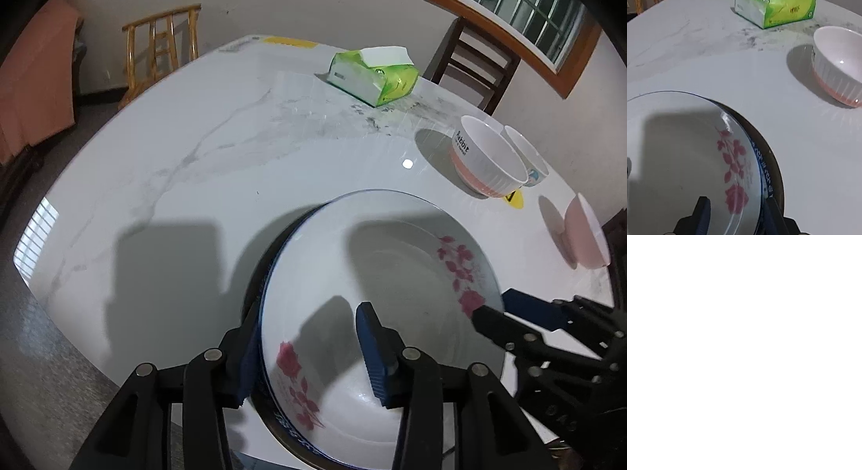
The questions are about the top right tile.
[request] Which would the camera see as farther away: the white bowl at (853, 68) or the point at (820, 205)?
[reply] The farther one is the white bowl at (853, 68).
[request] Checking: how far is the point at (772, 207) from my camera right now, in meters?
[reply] Around 0.097 m.
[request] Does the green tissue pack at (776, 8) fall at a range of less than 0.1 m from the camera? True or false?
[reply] false
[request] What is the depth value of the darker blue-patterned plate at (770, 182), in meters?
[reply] It's 0.140 m away.
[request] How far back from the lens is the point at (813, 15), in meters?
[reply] It's about 0.341 m away.
